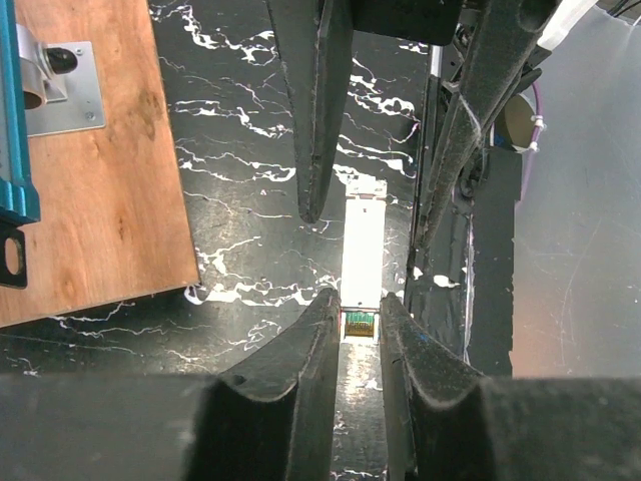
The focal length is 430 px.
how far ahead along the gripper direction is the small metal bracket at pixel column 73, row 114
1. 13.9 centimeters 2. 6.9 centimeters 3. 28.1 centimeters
3
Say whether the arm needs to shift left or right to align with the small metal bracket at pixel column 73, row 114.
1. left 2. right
1
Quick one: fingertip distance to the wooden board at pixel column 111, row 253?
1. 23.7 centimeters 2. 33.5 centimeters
2
